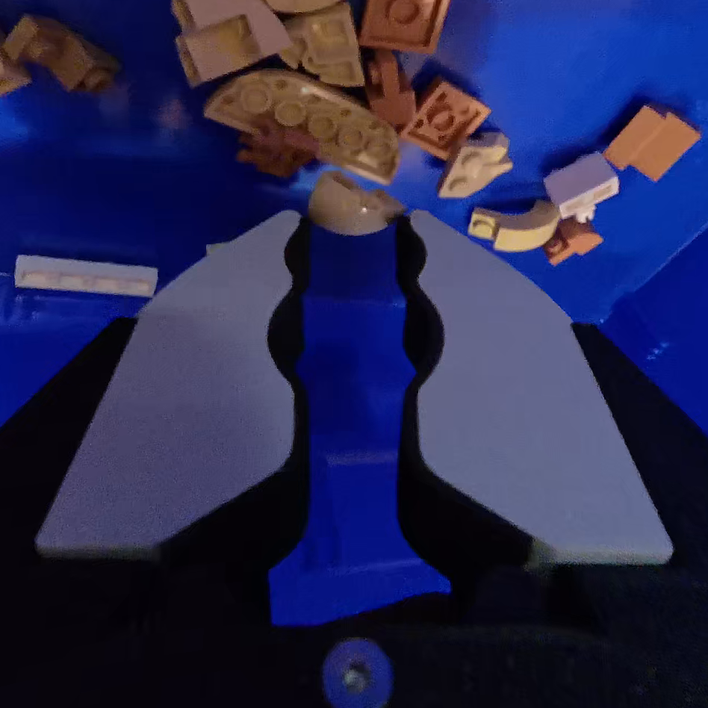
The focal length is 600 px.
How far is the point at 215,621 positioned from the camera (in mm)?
61

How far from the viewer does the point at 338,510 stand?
155mm

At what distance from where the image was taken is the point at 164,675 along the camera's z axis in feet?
0.178

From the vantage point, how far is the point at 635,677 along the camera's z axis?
55 millimetres

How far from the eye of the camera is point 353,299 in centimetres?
18.9

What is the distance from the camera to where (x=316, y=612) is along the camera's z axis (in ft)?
0.467

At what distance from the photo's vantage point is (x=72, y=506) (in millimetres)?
70

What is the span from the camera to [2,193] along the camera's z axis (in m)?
0.127
